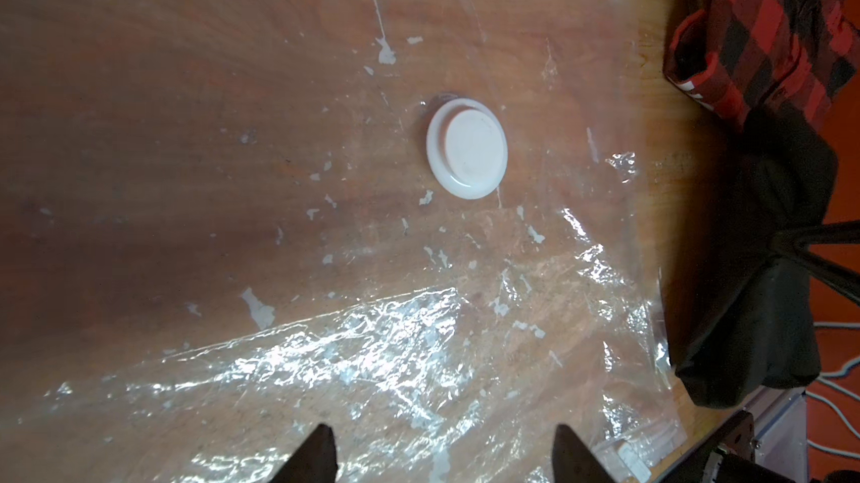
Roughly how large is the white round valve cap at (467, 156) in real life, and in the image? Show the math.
Physical size ≈ 5.8 cm
Opposite edges: (467, 98), (467, 198)
Size in pixels = 198 − 98 = 100 px
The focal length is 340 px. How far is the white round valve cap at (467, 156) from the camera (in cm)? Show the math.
Depth = focal length × physical size / size in pixels = 340 × 5.8 / 100 = 19.7 cm
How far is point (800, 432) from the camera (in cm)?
51.3
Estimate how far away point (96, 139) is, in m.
0.130
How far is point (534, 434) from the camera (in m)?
0.245
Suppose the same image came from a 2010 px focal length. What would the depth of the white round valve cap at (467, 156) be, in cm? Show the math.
Depth = focal length × physical size / size in pixels = 2010 × 5.8 / 100 = 116.6 cm
